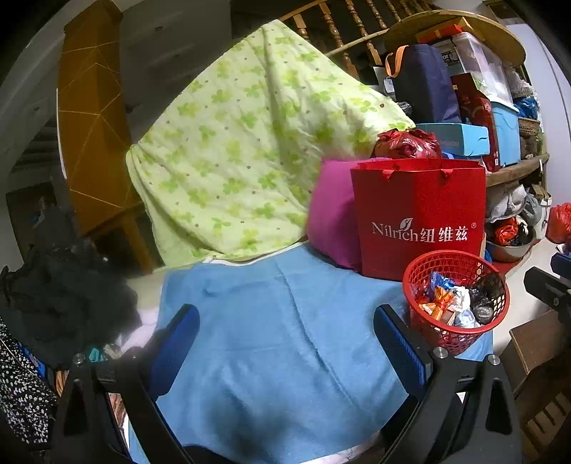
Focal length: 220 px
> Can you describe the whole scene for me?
A cluttered room has a blue cloth spread over a flat surface, with a pale green patterned cloth draped behind it. On the right are a red bag, a red basket of small items and shelves piled with boxes and bags, while dark clothing is heaped on the left. Black gripper fingers reach in from the bottom and right edges.
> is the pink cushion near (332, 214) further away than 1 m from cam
no
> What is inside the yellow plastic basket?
The basket is red, not yellow, and it holds a jumble of small packets and wrapped items.
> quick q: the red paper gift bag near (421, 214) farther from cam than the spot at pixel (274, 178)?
no
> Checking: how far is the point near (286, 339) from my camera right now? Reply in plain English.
Looks like 0.503 m.
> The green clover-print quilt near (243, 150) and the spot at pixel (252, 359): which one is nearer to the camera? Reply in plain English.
The spot at pixel (252, 359) is in front.
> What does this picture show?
It shows a cluttered room seen from a gripper's camera, with a blue-covered surface surrounded by fabrics, bags, boxes and a basket.
